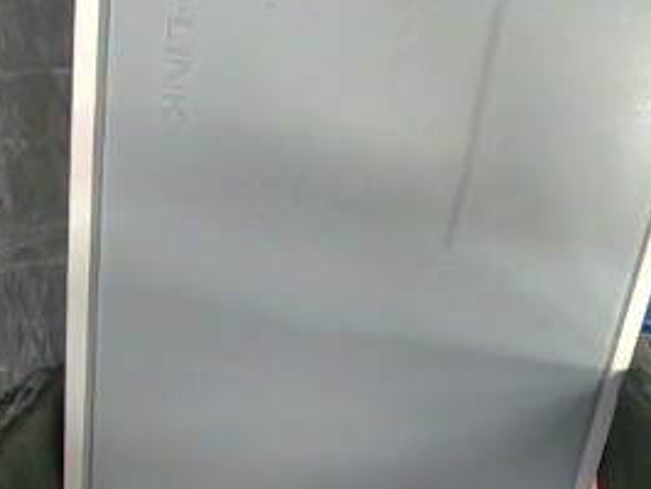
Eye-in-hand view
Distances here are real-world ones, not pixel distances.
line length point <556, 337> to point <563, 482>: 2.3 centimeters
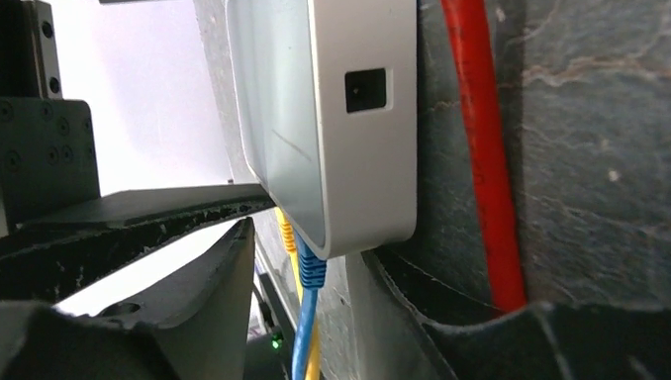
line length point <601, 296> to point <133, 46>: 55.7 centimeters
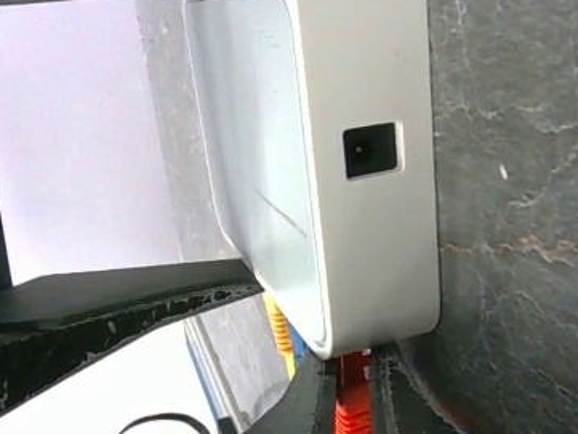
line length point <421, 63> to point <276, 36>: 2.5 centimeters
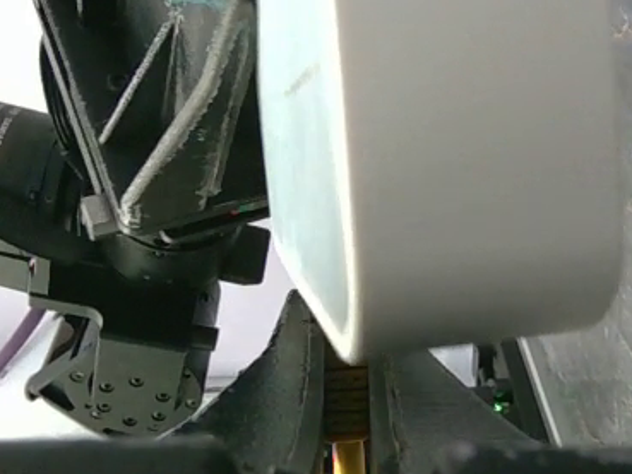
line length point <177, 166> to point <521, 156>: 11.8 centimeters
